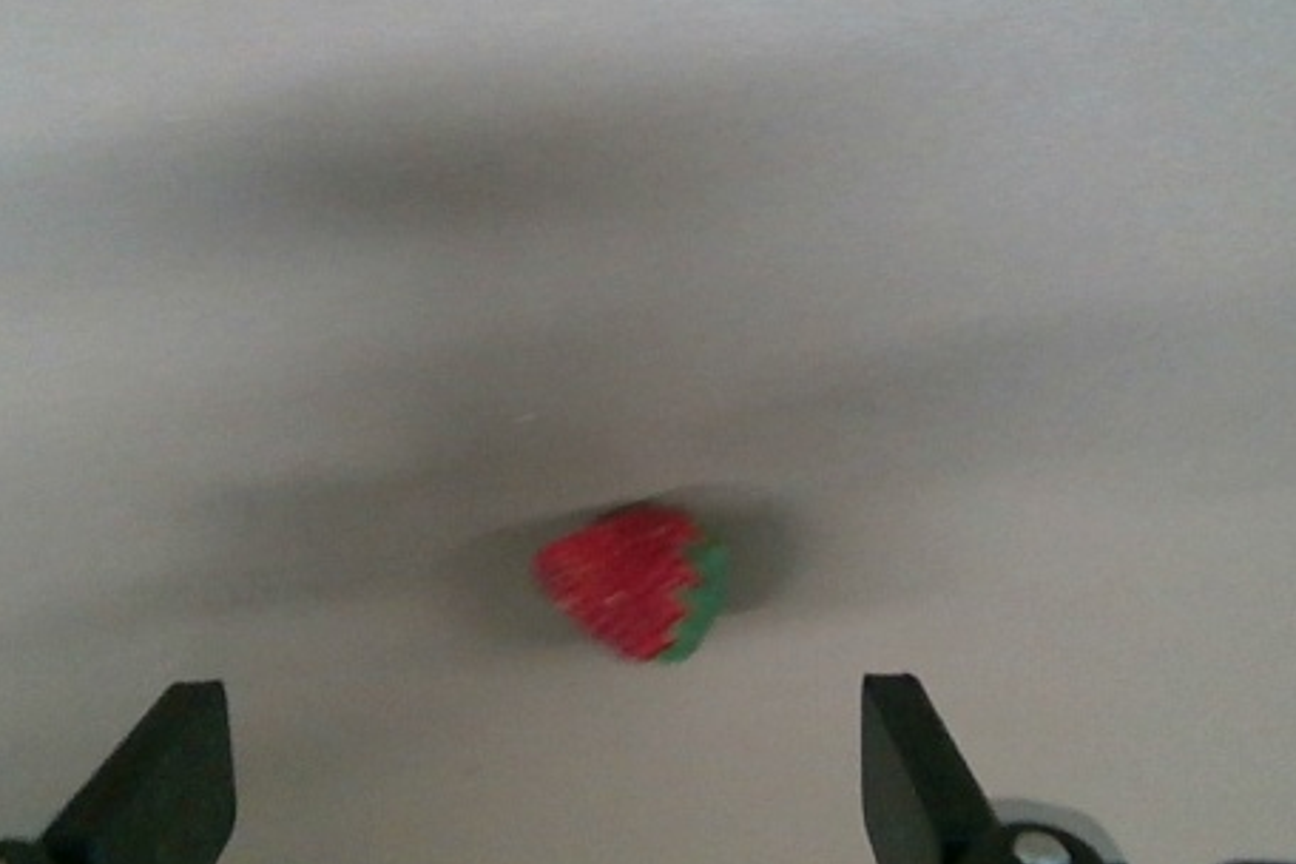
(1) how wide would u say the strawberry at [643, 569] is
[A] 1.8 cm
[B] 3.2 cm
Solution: B
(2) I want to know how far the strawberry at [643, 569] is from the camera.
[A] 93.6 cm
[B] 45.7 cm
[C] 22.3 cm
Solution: C
